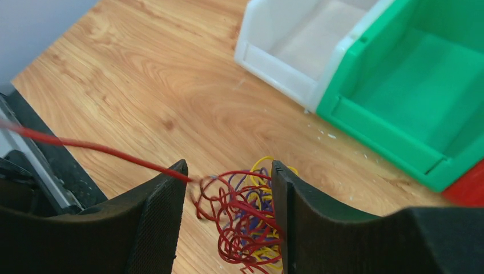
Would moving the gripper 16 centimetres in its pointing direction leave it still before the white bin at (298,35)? yes
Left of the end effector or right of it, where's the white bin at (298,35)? right
